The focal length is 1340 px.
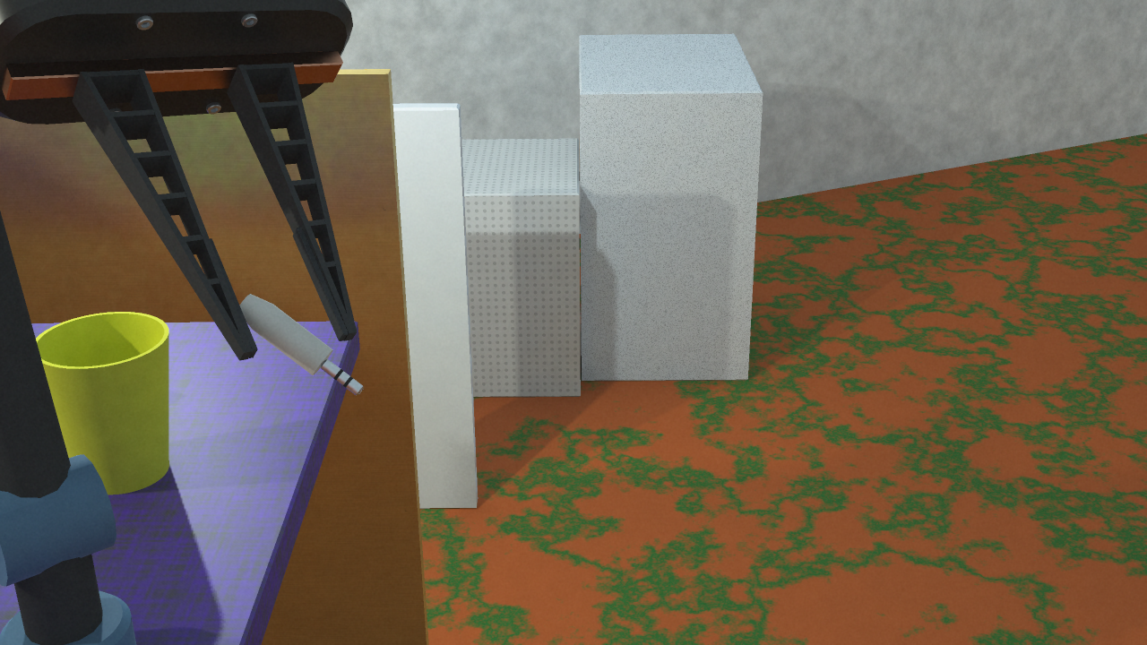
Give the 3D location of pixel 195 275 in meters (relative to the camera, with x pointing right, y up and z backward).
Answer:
(-0.109, 0.014, -0.388)

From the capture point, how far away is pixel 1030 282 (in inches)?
140.65

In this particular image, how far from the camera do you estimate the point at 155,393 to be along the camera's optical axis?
903 millimetres

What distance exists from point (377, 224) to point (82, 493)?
2.303ft

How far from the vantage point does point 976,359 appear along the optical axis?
3159 mm

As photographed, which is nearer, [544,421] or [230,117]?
[230,117]

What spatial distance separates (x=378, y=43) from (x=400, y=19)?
0.273 ft

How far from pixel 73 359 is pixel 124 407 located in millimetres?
77

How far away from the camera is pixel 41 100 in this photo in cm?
41.4

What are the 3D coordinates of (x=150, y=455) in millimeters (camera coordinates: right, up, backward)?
(-290, -91, -919)

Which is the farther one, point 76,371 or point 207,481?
point 207,481

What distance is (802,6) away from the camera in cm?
395.8

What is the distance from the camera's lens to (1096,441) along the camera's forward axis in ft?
9.213

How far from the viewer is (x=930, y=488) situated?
104.12 inches

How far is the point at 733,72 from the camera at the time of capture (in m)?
2.930

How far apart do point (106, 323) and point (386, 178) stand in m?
0.454

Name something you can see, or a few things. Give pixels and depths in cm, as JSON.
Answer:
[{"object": "cup", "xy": [112, 395], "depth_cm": 87.9}]

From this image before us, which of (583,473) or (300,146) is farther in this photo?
(583,473)
